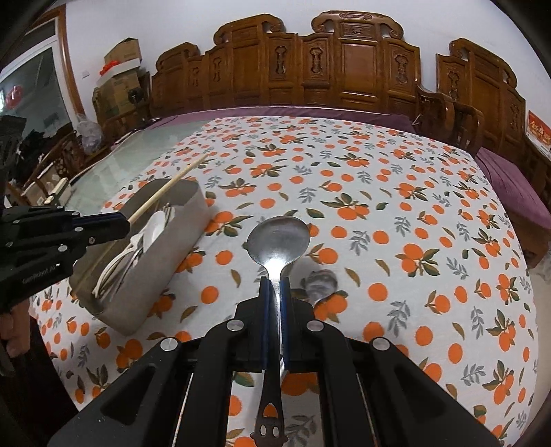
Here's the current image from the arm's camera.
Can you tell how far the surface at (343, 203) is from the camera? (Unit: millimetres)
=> 280 millimetres.
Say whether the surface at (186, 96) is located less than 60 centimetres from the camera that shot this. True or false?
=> False.
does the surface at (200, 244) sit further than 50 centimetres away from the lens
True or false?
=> False.
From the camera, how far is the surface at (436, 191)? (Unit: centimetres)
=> 28.2 centimetres.
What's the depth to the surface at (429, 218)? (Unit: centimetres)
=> 24.1 centimetres.
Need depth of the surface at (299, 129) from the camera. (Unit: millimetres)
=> 484 millimetres.
